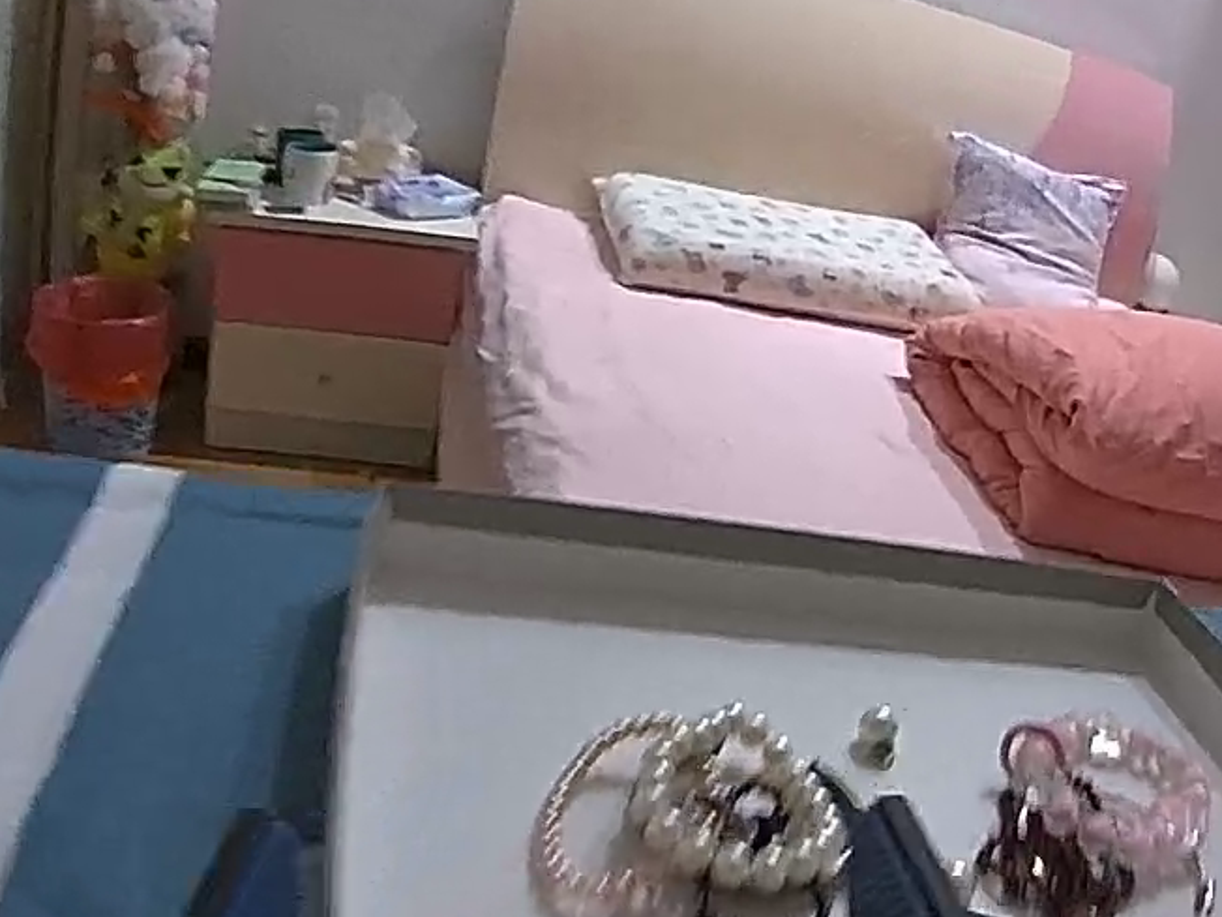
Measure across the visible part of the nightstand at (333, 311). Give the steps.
Actual size ~ 47.2 cm
Edge pixels: (319, 456), (344, 200)
Apparent size = sqrt((344 - 319)**2 + (456 - 200)**2) = 257 px
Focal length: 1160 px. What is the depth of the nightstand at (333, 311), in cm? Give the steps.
Depth = focal length * actual size / apparent size = 1160 * 47.2 / 257 = 213.0 cm
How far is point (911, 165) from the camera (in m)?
2.247
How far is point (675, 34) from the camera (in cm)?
209.6
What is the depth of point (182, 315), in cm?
210.3
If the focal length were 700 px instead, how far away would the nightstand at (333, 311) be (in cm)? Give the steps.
Depth = focal length * actual size / apparent size = 700 * 47.2 / 257 = 128.6 cm
